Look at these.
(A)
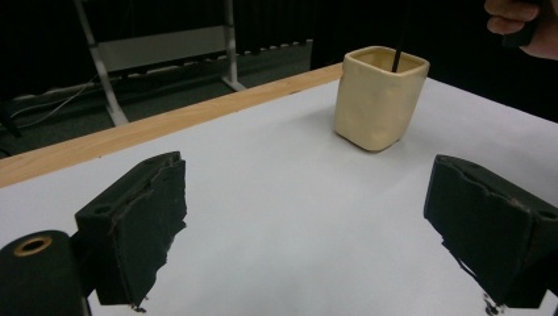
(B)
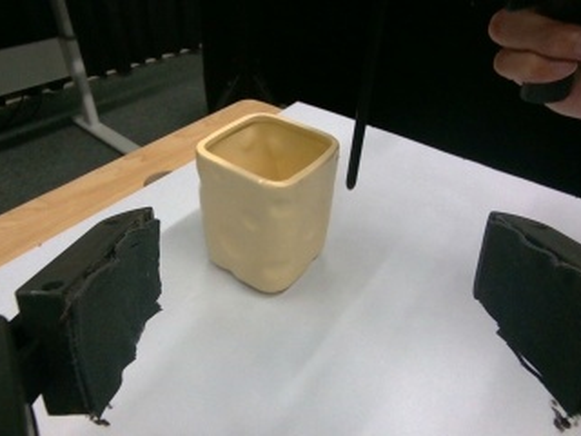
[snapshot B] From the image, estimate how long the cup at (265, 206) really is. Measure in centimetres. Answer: Best guess, 13.6 cm.
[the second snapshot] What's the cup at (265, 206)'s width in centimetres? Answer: Around 9.6 cm, I'd say.
